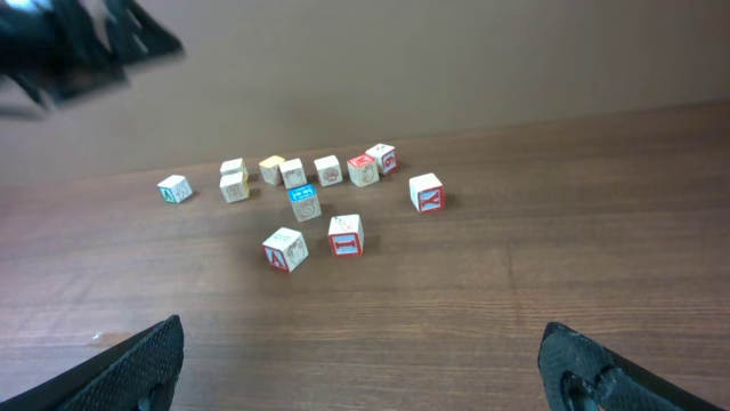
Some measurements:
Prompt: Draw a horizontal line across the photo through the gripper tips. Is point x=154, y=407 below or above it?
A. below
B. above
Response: A

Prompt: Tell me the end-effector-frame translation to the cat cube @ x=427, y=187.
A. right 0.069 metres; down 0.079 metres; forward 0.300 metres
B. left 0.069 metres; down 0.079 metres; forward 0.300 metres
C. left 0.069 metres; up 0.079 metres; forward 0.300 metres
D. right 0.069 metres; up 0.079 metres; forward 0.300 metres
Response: A

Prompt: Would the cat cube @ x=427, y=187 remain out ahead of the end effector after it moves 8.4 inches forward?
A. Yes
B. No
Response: A

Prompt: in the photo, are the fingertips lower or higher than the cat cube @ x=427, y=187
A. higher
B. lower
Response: B

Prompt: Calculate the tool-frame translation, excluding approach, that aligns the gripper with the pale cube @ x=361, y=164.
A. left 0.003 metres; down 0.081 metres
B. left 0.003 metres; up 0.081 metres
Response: A

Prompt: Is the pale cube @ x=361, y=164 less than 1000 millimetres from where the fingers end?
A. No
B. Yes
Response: B

